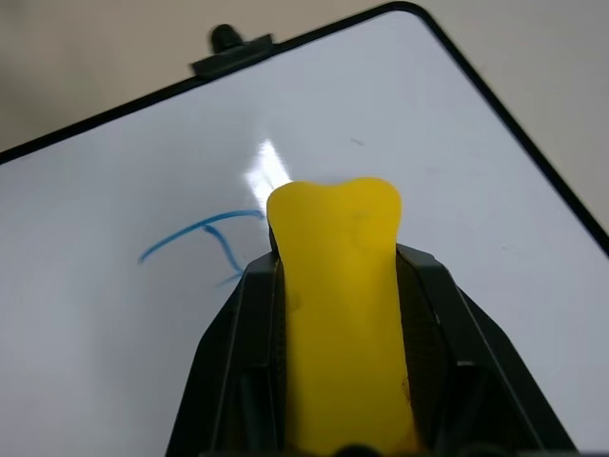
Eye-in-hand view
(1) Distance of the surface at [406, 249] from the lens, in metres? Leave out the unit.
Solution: 0.096
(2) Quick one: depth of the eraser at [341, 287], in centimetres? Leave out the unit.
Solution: 8.7
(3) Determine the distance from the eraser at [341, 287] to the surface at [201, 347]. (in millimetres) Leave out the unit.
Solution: 35
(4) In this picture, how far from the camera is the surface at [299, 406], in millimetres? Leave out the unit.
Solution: 76
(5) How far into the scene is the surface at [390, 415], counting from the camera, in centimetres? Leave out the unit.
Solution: 7.5
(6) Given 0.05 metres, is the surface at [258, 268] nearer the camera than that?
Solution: No.
